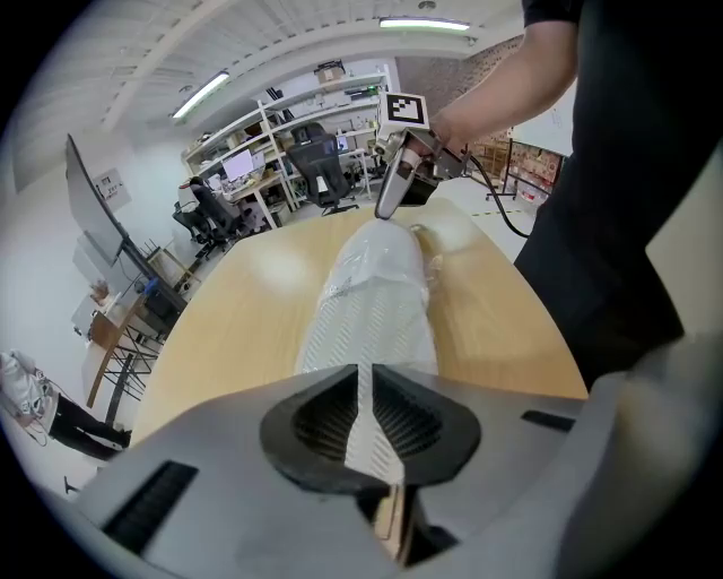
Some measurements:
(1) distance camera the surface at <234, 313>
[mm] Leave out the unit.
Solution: 231
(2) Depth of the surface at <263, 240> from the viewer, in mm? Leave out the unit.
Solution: 404
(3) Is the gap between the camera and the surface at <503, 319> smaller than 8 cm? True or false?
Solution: False.
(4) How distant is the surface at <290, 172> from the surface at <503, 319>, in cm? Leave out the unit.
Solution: 337.7
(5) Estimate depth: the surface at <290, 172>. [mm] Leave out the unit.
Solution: 2514
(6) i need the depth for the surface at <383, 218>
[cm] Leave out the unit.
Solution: 23.7
